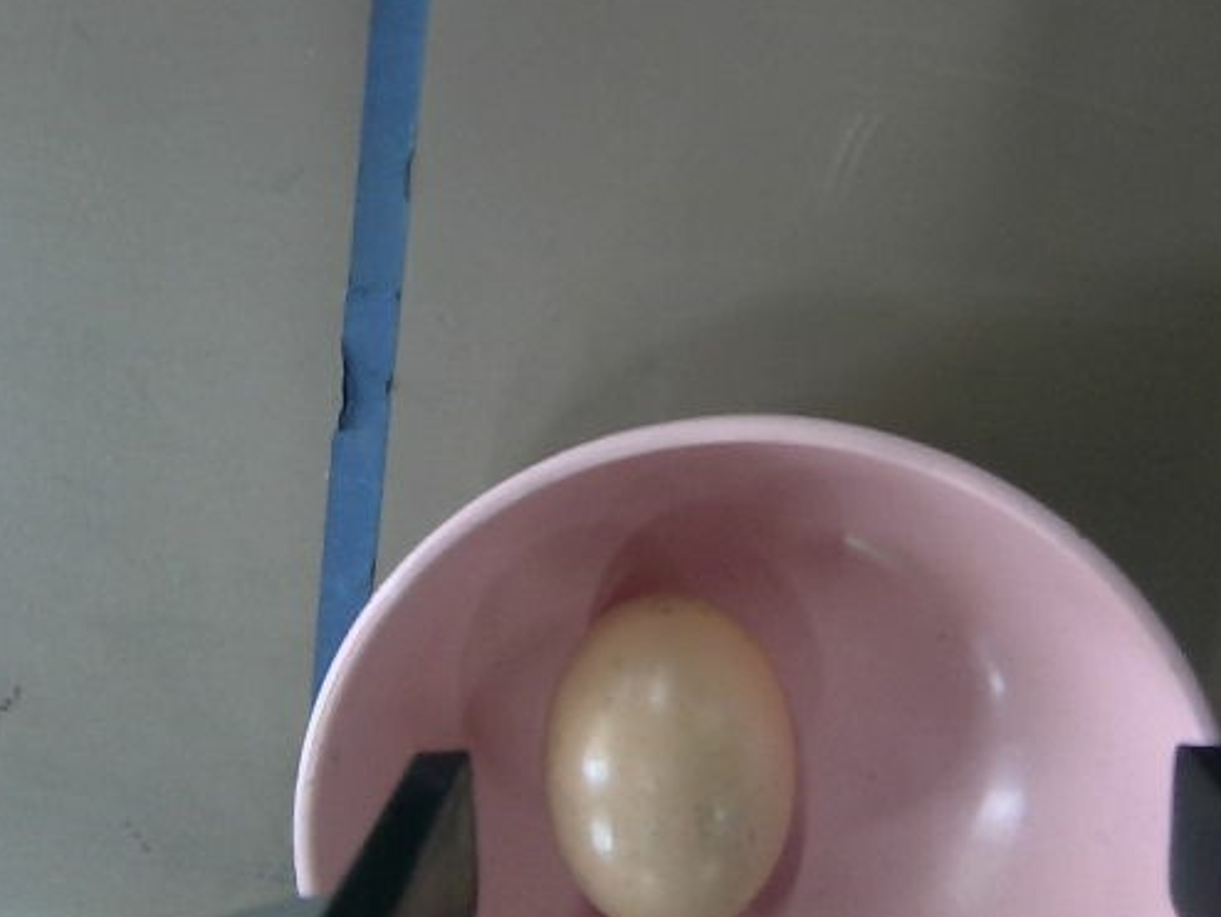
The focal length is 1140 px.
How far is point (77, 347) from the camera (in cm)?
21.5
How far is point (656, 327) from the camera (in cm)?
20.6
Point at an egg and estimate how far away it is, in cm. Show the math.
Location: (673, 742)
Edges: (547, 767), (794, 767)
Span in the image = 794 - 547 = 247 px
Real span ≈ 4.2 cm
Depth = focal length * real span / span in the image = 1140 * 4.2 / 247 = 19.4 cm
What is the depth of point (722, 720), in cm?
18.7
